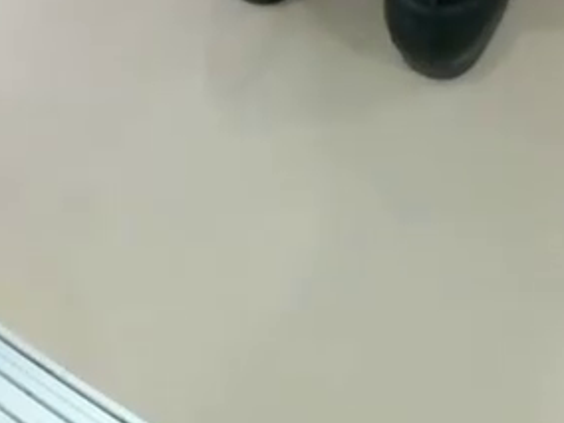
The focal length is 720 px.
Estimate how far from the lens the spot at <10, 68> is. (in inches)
It's 23.1 in away.
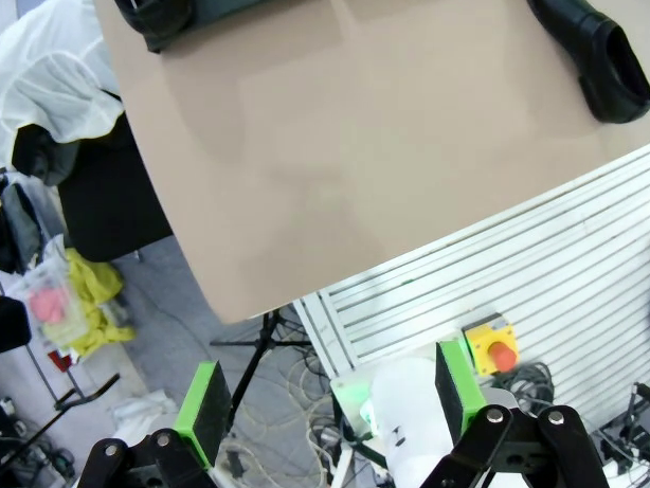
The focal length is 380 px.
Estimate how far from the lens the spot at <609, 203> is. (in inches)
It's 22.5 in away.
